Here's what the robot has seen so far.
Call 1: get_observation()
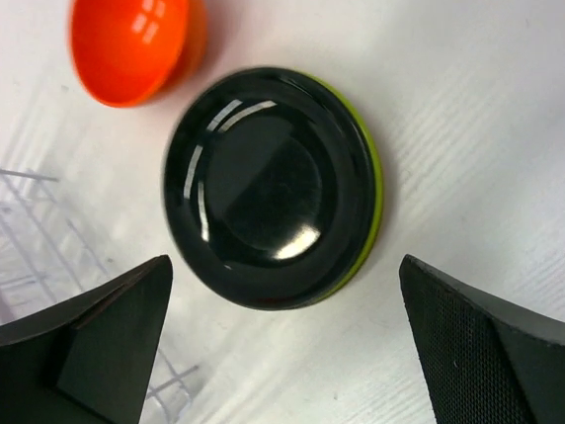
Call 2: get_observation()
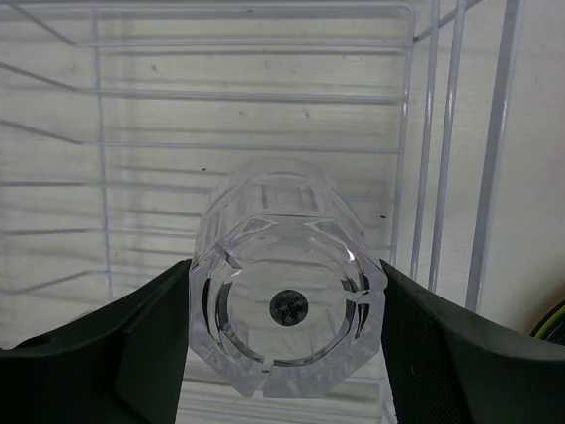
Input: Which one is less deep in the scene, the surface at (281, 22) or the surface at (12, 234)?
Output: the surface at (281, 22)
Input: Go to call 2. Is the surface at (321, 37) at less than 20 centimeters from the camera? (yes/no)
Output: no
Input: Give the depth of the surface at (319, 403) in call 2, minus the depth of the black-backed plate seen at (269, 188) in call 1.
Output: 3.9 centimeters
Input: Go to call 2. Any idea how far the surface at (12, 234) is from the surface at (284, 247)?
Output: 27.3 centimeters
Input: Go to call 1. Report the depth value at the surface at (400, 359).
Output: 23.0 centimeters
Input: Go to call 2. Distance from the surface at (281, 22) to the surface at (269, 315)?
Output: 18.7 centimeters
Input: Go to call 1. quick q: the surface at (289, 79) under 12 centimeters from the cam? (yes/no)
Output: no
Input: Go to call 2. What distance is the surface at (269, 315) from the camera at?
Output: 12.7 centimeters
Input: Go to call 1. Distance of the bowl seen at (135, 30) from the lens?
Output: 28.3 centimeters
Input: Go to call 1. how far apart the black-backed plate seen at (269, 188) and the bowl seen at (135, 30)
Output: 15.8 centimeters
